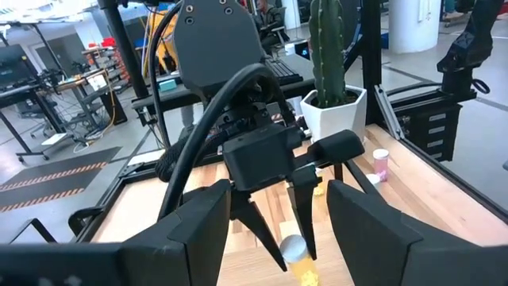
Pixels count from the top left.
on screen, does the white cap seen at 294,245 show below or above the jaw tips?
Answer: below
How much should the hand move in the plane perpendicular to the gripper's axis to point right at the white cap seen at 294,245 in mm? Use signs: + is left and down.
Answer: (-25, 116)
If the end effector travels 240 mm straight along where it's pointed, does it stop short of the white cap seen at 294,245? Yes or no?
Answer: no
